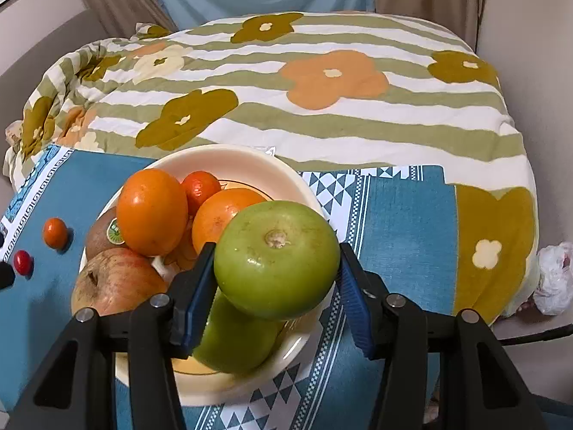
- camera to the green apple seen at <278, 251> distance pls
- around 9.3cm
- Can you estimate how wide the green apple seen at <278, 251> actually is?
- around 4.8cm
